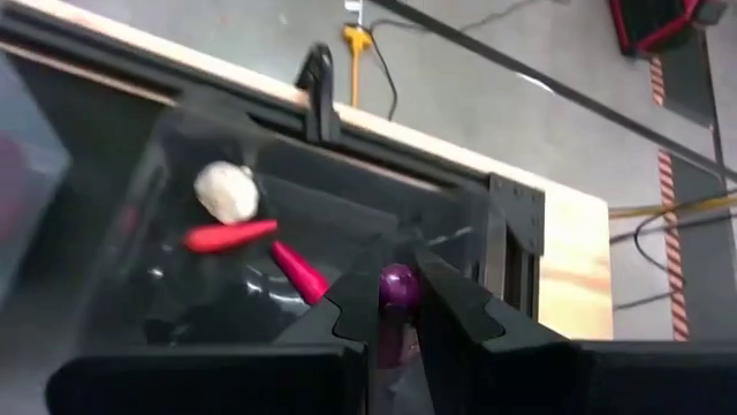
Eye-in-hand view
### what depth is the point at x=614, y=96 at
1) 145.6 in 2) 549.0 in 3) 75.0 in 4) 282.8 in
3

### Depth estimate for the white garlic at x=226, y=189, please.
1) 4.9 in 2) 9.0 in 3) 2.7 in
2

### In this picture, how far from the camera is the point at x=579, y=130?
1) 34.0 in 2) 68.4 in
2

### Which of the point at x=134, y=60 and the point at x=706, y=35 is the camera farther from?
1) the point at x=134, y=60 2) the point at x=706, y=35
2

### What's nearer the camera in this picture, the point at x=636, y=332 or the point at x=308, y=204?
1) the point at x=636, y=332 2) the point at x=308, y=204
2

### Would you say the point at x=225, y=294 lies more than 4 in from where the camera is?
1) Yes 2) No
1

